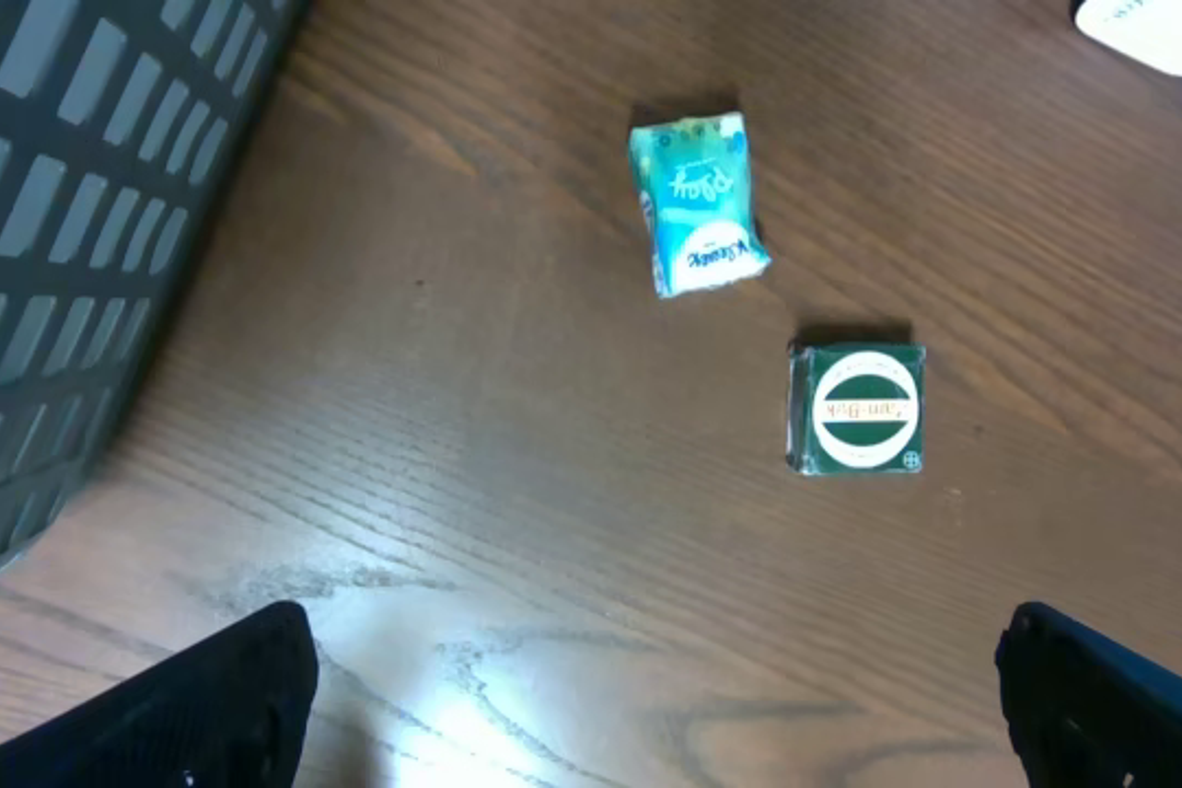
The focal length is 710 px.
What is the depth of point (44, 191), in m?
0.175
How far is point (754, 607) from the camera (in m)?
0.368
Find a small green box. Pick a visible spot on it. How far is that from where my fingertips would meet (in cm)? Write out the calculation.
Where the fingertips would meet: pixel (642, 647), depth: about 9.5 cm
Small green box: pixel (856, 381), depth: about 34.2 cm
Ahead = object depth - fingertip depth = 34.2 - 9.5 = 24.7 cm
Right of the fingertips: about 10.0 cm
Down from the fingertips: about -4.0 cm
Distance = sqrt(ahead^2 + right^2 + down^2) = sqrt(24.7^2 + 10.0^2 + (-4.0)^2) = 26.9 cm
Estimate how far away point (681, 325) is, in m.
0.352
